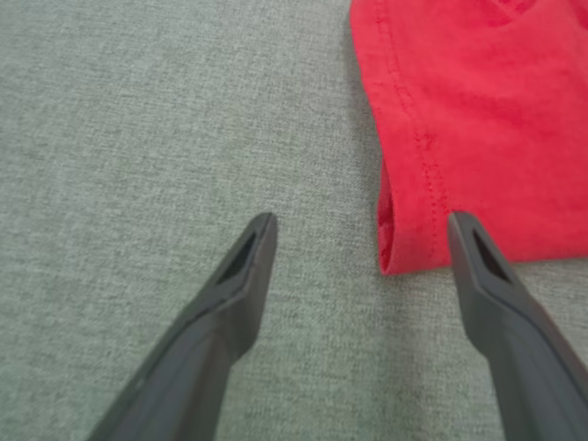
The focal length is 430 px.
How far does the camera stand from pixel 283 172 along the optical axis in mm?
146

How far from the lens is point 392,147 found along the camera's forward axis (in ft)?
0.46

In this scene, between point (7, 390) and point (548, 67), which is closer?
point (7, 390)

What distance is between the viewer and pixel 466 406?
0.11 metres

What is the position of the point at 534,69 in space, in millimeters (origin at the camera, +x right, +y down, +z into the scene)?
(94, -60, 153)

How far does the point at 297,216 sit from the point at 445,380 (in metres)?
0.07

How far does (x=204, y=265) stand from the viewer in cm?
13.0

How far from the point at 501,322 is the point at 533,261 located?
0.08m

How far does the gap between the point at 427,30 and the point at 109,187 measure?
135 mm

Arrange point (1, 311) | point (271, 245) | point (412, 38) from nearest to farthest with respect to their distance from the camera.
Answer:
point (271, 245), point (1, 311), point (412, 38)

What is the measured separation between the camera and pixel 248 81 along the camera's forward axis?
16.8cm

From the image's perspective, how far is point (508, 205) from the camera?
13.3 cm

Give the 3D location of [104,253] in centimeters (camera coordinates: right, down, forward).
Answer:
(-5.5, 1.0, 13.2)

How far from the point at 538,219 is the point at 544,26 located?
3.44 inches

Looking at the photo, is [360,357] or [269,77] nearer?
[360,357]

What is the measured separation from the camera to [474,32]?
16.8 centimetres

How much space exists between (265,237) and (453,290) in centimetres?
6.4

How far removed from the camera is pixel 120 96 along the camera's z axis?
0.16 metres

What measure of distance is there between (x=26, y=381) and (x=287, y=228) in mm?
79

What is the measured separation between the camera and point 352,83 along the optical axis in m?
0.17

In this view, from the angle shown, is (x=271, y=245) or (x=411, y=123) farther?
(x=411, y=123)

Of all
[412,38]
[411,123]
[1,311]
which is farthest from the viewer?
[412,38]

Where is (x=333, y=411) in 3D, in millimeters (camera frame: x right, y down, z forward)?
(10, 51, 114)
